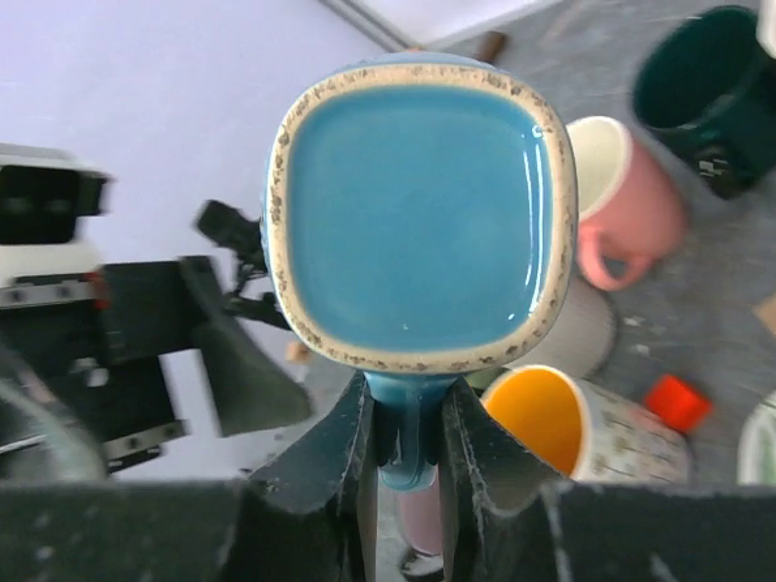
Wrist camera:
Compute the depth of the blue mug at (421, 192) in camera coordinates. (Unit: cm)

9.2 cm

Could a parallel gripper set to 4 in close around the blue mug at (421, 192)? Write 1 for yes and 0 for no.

1

